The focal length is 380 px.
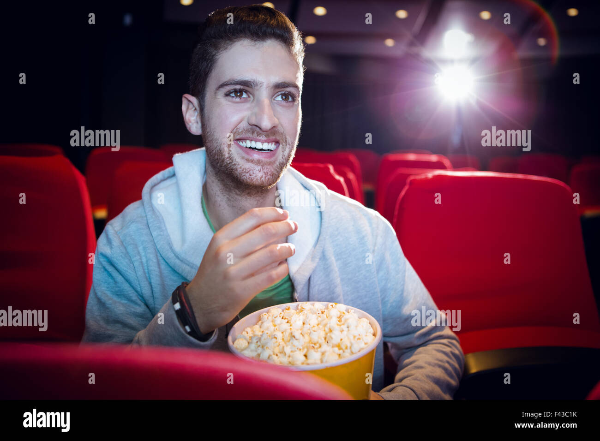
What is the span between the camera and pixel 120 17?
444 centimetres

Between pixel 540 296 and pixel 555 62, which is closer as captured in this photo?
pixel 540 296

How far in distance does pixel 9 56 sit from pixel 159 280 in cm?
152

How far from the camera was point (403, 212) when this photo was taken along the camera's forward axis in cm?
121

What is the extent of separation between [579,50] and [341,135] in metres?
5.33

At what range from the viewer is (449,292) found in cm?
120

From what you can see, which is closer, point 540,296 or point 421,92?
point 540,296

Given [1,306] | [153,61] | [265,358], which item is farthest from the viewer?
[153,61]

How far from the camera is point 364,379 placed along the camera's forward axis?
1.69 feet

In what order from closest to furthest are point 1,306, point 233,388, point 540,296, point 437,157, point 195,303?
1. point 233,388
2. point 195,303
3. point 1,306
4. point 540,296
5. point 437,157

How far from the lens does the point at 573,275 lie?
3.85ft

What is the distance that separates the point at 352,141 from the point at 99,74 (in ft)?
21.1

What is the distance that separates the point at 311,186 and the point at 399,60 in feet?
30.3

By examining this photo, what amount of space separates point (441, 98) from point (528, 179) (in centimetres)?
907

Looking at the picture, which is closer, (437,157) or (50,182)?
(50,182)

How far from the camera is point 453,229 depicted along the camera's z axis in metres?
1.21

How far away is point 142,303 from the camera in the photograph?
3.11ft

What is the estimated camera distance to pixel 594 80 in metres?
8.25

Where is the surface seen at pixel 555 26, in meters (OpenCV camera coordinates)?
(4.31, -3.26, 6.32)

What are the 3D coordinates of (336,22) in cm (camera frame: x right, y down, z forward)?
(63, -343, 651)

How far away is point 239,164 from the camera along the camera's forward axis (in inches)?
36.6

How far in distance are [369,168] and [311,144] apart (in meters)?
2.95

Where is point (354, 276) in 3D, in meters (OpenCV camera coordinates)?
(0.15, 0.16, 1.06)
